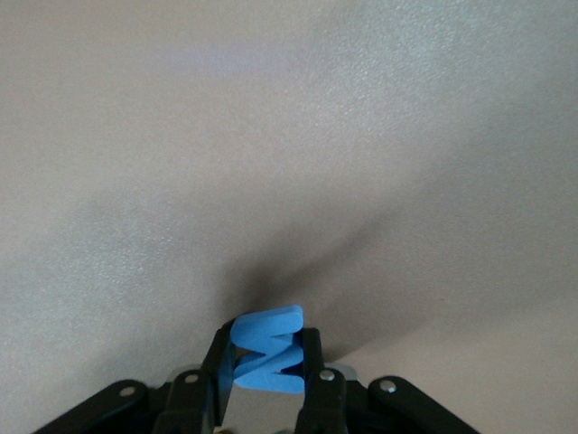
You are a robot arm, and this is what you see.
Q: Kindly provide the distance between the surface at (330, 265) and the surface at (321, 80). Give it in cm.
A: That's roughly 7.6 cm.
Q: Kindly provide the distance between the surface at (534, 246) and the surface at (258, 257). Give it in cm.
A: That's roughly 11.7 cm.
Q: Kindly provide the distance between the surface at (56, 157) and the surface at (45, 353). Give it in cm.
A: That's roughly 9.1 cm.
